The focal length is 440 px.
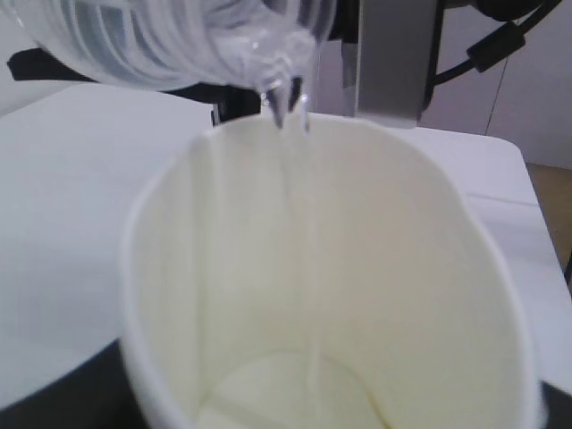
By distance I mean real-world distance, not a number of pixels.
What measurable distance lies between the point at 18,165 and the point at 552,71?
1.864 metres

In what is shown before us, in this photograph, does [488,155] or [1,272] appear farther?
[488,155]

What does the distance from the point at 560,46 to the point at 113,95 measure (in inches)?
66.88

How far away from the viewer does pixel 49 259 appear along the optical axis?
305 millimetres

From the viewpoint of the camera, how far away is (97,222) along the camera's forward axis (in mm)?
342

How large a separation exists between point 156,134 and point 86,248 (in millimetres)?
194

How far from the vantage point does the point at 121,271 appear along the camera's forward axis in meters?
0.298

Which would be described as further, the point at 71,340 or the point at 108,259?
the point at 108,259

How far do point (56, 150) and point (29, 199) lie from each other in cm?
9.0

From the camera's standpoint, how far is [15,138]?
45.7 centimetres

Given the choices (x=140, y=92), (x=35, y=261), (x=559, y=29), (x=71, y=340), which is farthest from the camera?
(x=559, y=29)

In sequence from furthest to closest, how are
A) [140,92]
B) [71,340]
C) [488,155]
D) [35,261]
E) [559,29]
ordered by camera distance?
1. [559,29]
2. [140,92]
3. [488,155]
4. [35,261]
5. [71,340]

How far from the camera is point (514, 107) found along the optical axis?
180.6cm

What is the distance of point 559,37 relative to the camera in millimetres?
1632

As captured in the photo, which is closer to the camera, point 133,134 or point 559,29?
point 133,134

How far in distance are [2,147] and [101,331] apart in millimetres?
288

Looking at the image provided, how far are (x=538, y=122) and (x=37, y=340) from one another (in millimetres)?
1994

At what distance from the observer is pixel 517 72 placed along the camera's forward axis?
1.734 metres

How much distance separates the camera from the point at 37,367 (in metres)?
0.234

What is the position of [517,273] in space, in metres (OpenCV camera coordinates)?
(0.162, 0.052, 0.310)

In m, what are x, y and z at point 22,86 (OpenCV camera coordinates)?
(-0.322, -0.139, 0.543)

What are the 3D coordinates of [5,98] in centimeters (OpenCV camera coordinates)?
(-33.2, -12.0, 52.6)

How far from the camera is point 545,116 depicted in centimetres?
179.4
